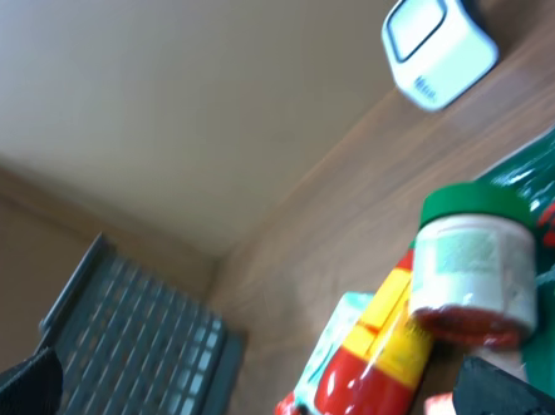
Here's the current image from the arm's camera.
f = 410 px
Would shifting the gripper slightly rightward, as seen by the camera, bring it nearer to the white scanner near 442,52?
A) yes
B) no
A
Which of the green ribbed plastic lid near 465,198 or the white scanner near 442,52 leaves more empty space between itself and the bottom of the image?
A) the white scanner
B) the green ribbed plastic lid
A
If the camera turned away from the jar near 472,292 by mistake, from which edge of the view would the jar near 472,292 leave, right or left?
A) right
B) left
A
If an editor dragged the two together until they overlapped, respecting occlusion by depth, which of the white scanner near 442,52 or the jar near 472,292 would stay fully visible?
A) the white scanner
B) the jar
B
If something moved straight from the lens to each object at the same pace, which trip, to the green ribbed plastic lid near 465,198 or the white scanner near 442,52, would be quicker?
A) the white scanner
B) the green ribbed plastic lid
B
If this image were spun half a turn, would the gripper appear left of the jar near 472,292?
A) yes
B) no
B
